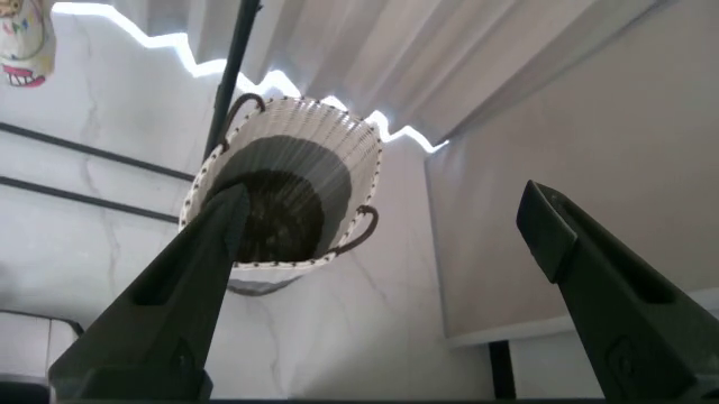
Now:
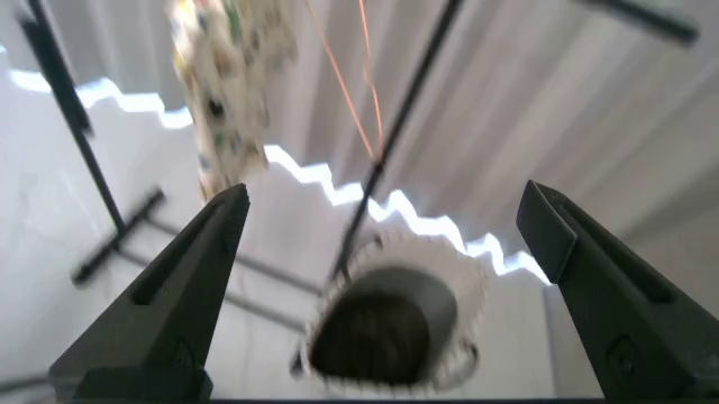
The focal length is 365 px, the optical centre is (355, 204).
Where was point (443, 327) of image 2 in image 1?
[336, 199]
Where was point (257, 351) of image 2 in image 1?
[125, 251]
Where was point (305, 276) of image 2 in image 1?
[170, 162]
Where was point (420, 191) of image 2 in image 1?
[301, 63]
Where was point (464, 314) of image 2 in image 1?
[359, 183]
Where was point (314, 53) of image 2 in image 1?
out of view
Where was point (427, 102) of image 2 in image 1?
out of view
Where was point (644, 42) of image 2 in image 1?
out of view
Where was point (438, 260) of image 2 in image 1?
[328, 127]
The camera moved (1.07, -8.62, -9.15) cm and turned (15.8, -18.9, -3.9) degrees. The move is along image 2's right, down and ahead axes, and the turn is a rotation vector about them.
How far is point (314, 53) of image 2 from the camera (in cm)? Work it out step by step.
Match in image 1: out of view, so can't triangulate
Depth ≈ 112.9 cm
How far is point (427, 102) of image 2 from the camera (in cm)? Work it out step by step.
Match in image 1: out of view, so can't triangulate
Depth ≈ 111.6 cm
